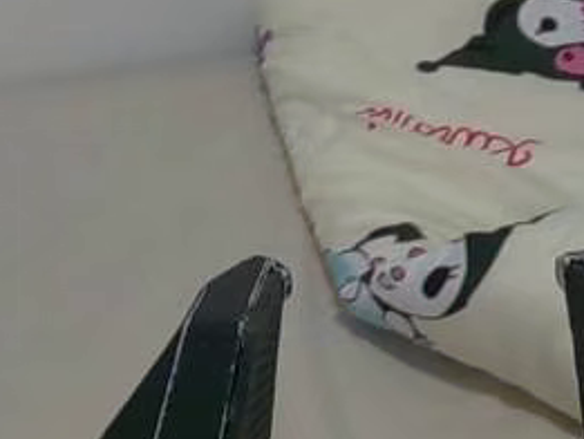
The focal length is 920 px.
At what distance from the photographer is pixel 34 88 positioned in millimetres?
877

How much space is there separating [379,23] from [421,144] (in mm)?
176

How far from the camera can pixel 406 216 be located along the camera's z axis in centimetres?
62.6

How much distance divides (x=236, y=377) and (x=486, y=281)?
1.498 ft

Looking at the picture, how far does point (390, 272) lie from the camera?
22.32 inches

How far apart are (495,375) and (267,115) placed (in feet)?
1.184

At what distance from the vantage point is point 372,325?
62.3 cm

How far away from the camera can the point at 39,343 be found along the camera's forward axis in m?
0.622

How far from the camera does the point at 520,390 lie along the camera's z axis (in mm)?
576

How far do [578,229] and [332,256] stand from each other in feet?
0.578

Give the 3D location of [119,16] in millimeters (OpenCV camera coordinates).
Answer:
(-163, -192, 868)

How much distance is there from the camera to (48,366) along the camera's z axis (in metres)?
0.606

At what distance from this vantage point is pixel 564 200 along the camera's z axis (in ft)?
2.088

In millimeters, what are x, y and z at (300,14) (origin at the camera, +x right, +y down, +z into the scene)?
(8, -191, 842)

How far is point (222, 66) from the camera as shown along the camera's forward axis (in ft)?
2.942

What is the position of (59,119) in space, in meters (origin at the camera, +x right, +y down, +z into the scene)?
(-0.209, -0.091, 0.838)

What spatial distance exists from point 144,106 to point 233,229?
0.201m

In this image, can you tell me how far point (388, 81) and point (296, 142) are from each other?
0.098m
